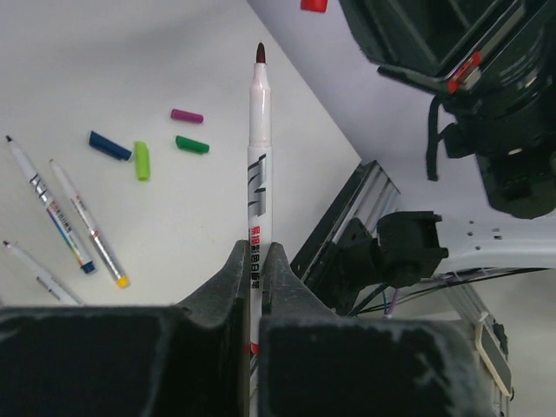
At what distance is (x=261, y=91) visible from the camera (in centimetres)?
12.1

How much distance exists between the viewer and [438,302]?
0.803 m

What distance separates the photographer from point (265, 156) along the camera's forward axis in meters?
0.126

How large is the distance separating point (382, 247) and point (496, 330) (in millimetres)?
579

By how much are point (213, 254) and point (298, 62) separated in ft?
1.524

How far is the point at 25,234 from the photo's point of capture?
0.271m

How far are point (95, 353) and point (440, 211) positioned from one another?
0.775m

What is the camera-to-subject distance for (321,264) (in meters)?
0.488

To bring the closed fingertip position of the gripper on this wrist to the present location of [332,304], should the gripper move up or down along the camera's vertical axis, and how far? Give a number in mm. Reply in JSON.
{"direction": "down", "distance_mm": 110}

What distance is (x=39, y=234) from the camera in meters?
0.277

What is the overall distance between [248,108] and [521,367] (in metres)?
0.920

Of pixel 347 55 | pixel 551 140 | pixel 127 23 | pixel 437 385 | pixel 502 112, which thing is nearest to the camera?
pixel 437 385

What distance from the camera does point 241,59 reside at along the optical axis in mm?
543

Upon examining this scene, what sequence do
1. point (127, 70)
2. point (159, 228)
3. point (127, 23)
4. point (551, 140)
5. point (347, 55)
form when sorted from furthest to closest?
point (347, 55), point (127, 23), point (127, 70), point (159, 228), point (551, 140)

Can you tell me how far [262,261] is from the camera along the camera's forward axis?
0.387ft

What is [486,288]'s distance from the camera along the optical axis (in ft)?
2.587

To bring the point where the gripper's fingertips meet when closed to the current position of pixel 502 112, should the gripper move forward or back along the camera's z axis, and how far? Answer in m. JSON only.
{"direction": "forward", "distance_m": 0.059}

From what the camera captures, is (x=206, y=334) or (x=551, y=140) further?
(x=551, y=140)

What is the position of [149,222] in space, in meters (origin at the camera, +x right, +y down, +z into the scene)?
(-0.129, 0.012, 0.345)

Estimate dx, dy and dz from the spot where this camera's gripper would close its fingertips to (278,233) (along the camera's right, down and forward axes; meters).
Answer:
(0.000, 0.011, 0.311)

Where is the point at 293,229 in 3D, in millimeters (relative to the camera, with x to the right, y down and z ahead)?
(23, 27, 481)

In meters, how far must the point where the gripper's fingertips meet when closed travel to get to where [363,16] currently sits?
0.116

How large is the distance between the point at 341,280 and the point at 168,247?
257 mm

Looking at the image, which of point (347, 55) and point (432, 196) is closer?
point (347, 55)

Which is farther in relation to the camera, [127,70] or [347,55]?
[347,55]

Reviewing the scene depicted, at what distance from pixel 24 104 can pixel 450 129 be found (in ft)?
1.208

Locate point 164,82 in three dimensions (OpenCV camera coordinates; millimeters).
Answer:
(-140, -160, 422)
